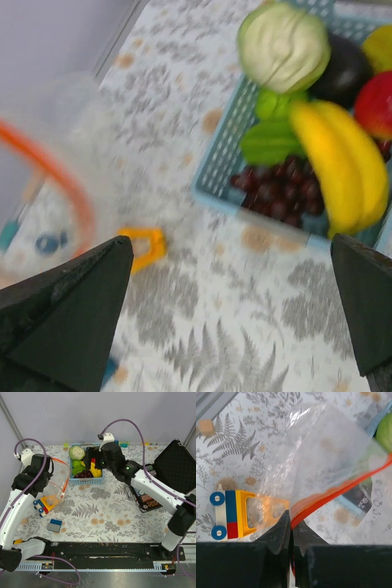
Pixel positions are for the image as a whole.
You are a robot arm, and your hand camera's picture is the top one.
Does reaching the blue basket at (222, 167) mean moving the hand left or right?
left
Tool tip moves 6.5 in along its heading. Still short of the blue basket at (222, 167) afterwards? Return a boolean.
true
